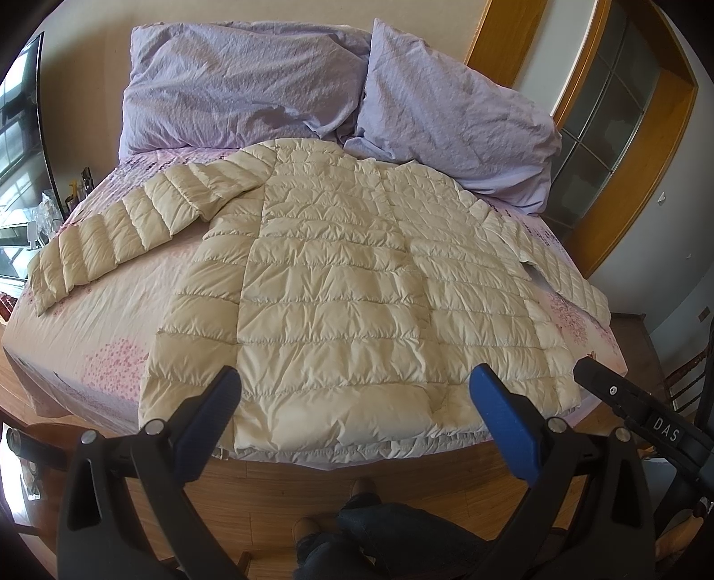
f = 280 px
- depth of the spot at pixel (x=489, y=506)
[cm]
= 78.8
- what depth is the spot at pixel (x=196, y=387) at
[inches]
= 7.7
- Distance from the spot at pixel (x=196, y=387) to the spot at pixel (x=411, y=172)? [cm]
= 55.0
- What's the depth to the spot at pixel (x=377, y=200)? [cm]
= 45.6
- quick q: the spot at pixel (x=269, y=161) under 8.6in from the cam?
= no
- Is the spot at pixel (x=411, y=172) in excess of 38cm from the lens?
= yes
